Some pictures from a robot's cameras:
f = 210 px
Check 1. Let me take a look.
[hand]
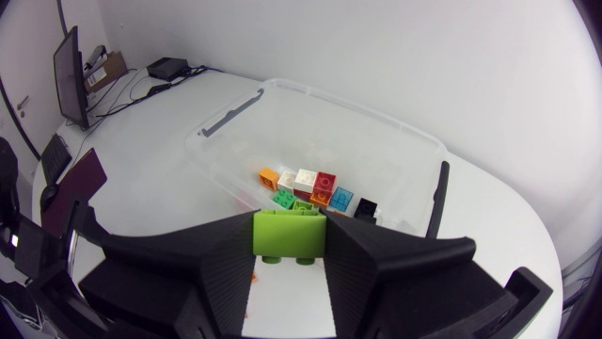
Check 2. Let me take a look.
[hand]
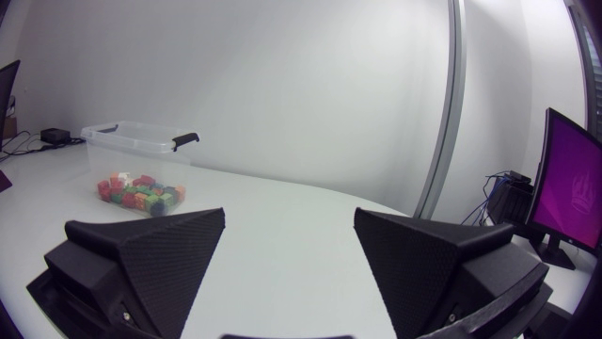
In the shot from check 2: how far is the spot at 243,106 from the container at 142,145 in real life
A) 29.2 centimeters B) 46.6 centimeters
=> B) 46.6 centimeters
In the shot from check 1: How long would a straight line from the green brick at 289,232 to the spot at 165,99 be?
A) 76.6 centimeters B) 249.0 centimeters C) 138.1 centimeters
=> A) 76.6 centimeters
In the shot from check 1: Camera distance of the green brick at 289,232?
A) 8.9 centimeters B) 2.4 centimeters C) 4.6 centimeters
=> A) 8.9 centimeters
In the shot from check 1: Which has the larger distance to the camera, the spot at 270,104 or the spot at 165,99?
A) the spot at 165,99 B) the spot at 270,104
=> A) the spot at 165,99
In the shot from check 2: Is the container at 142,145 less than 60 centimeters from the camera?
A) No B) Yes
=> B) Yes
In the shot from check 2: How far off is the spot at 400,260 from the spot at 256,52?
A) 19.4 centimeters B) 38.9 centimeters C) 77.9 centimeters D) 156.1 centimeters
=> C) 77.9 centimeters
